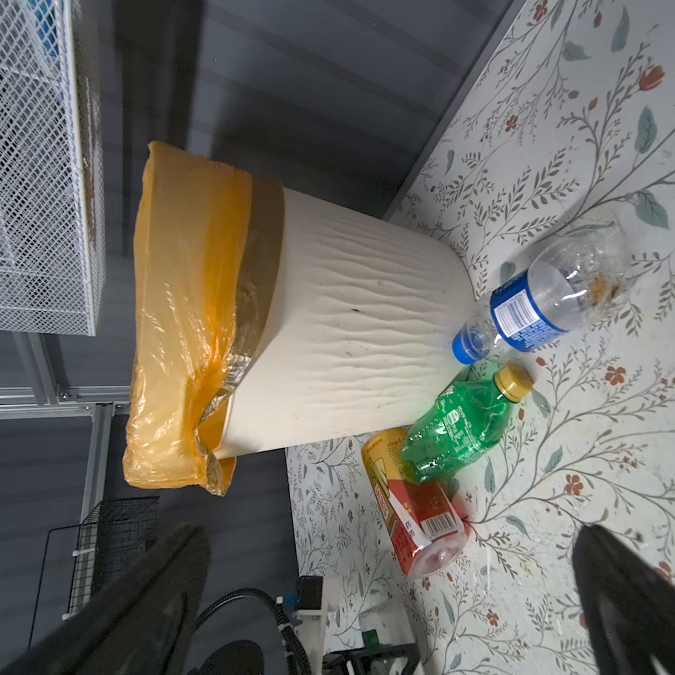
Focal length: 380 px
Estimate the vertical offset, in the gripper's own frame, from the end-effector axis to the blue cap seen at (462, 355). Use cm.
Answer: down 9.6
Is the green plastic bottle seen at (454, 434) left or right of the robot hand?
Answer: right
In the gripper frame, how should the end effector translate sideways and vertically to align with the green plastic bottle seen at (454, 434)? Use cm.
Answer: right 6.3 and down 16.2
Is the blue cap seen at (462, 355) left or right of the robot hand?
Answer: right
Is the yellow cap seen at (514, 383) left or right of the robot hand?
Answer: right
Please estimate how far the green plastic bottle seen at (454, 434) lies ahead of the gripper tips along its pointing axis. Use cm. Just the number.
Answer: 22.1
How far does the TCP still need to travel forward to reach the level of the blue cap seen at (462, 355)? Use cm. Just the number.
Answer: 25.1
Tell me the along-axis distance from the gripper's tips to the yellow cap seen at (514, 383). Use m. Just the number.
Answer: 0.211
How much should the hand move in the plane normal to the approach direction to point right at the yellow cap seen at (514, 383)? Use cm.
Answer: right 10.9 and down 10.0
